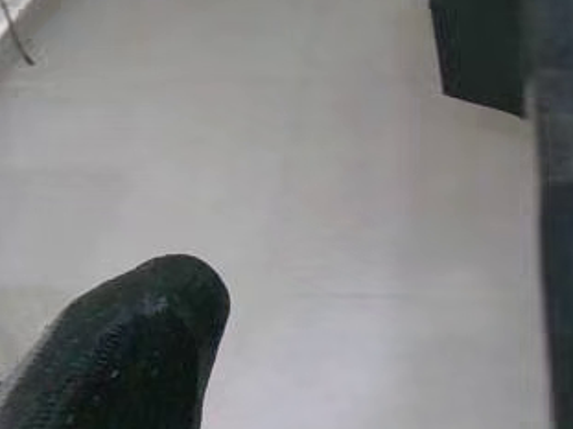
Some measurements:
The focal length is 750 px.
Operator: In this picture, how far from the camera is the point at 174,315?
Robot: Approximately 8.7 cm.
Operator: From the point at 562,291, how far is the point at 544,192?
Robot: Approximately 4.4 cm.
Operator: I need to know which of the point at 568,137 and the point at 562,291 is farther from the camera.
Robot: The point at 568,137.
Operator: Which is further into the scene, the point at 544,192 or the point at 161,422?
Robot: The point at 544,192.
Operator: Tell me how far into the scene the point at 549,266 sits, measured from the camera.
Robot: Approximately 22.9 cm.
